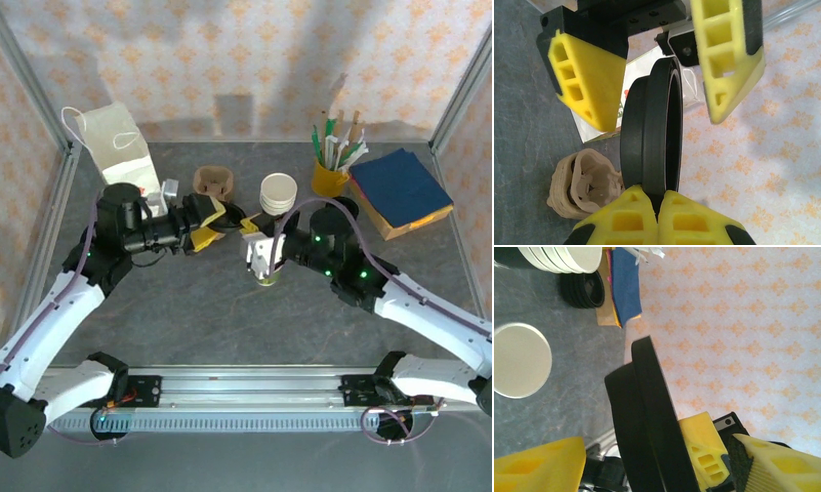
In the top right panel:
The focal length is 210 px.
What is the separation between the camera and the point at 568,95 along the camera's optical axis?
0.127 metres

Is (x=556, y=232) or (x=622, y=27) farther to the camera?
(x=556, y=232)

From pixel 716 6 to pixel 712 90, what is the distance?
0.035 meters

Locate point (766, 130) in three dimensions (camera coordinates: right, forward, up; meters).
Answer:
(0.314, 0.600, -0.024)

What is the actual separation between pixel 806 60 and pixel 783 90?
0.115 metres

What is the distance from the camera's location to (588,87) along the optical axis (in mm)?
126

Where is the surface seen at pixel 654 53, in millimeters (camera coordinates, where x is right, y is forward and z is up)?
(-7, 399, 132)

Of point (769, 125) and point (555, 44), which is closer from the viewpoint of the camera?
point (555, 44)

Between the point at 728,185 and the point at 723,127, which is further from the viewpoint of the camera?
the point at 723,127

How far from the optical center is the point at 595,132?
46.7cm

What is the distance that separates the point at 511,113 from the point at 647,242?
1.323ft

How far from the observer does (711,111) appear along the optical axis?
0.320 feet

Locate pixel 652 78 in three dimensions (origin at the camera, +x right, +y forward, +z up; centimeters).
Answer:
(-0.2, 9.6, 2.0)

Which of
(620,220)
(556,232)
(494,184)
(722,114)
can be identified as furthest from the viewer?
(556,232)

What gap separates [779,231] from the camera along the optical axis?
0.495 meters

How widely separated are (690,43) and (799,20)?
70.6 centimetres

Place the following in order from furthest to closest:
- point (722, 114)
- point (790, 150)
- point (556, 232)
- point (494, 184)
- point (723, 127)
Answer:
1. point (723, 127)
2. point (790, 150)
3. point (556, 232)
4. point (494, 184)
5. point (722, 114)

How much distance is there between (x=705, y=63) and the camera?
0.090 metres

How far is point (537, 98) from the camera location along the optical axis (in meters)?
0.424

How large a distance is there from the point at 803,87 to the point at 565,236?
2.263 ft

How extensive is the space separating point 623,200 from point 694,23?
0.250 ft

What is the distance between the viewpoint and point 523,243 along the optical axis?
309 millimetres

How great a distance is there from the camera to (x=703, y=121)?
717 mm
